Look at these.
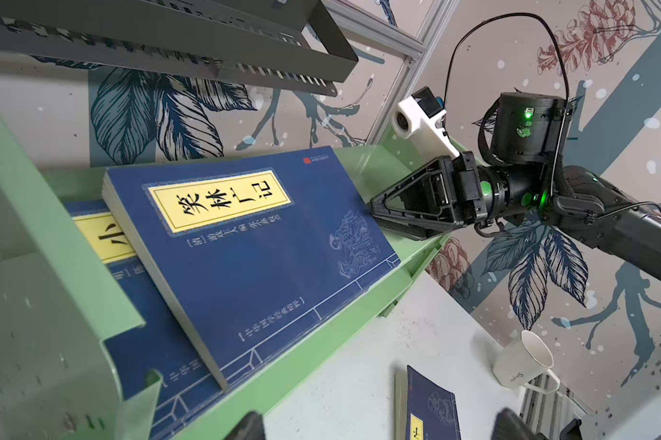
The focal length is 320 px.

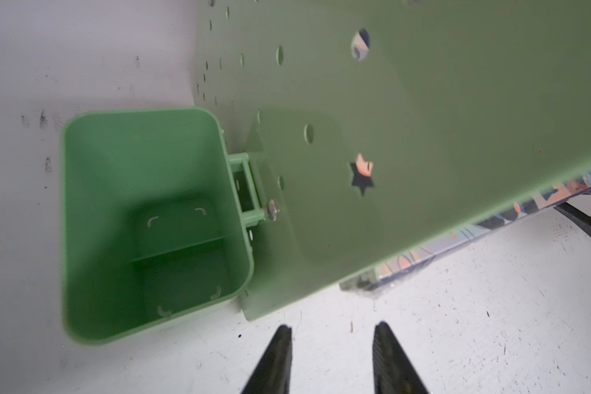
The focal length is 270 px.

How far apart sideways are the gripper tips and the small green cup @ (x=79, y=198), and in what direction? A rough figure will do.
103 mm left
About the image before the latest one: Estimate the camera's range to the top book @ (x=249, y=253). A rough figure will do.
about 212 mm
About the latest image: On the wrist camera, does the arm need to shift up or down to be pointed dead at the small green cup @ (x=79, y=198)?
up
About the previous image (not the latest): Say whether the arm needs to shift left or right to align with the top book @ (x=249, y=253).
left
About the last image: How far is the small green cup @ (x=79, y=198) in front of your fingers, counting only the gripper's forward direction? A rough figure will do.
about 35 mm
